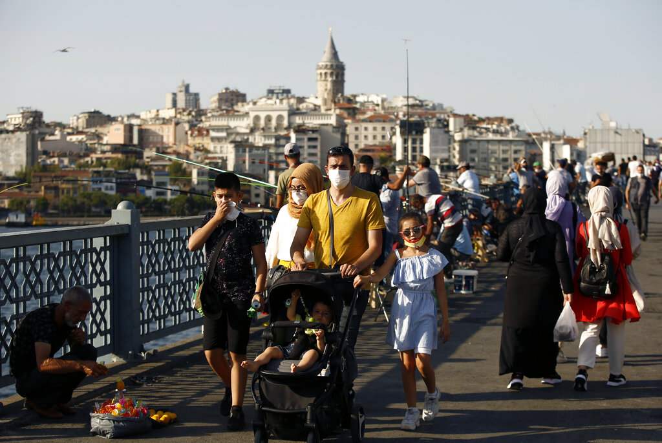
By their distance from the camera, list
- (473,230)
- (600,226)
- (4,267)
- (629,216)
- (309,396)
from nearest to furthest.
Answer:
(309,396) < (4,267) < (600,226) < (473,230) < (629,216)

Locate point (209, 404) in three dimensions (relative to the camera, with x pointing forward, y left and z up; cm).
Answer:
(1120, 85, -129)

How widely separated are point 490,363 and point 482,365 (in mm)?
155

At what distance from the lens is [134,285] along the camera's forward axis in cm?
1302

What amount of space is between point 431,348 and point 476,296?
10835mm

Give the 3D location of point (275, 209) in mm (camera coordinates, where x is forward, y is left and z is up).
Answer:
(15242, 530, 115)

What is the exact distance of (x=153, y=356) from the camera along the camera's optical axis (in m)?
13.5

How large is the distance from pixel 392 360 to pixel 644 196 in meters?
20.4

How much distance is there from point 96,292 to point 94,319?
0.87 ft

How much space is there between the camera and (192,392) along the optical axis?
11773 mm

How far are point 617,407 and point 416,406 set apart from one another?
65.4 inches

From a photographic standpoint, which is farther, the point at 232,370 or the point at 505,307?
the point at 505,307

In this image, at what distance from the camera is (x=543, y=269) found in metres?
12.0

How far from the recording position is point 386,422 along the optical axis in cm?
1044

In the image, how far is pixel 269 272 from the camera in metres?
11.3

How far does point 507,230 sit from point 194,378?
8.97 ft

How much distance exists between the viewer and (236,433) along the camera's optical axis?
9.94 metres

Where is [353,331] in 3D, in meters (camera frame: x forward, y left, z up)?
(9.74, -0.14, -0.68)

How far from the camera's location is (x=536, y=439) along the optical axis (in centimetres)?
980

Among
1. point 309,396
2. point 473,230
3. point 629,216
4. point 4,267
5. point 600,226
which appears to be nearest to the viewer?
point 309,396

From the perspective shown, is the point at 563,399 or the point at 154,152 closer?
the point at 563,399

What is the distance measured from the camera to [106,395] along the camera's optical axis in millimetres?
11523

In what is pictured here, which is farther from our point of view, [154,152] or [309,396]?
[154,152]
